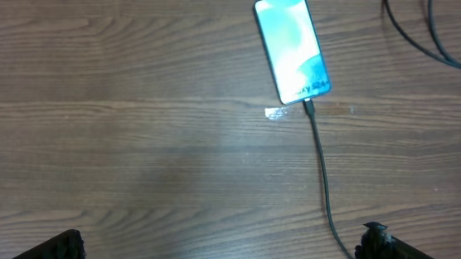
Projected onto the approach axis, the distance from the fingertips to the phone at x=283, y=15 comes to 365 millimeters.
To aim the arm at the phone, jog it 99 millimeters to the right and 76 millimeters up.
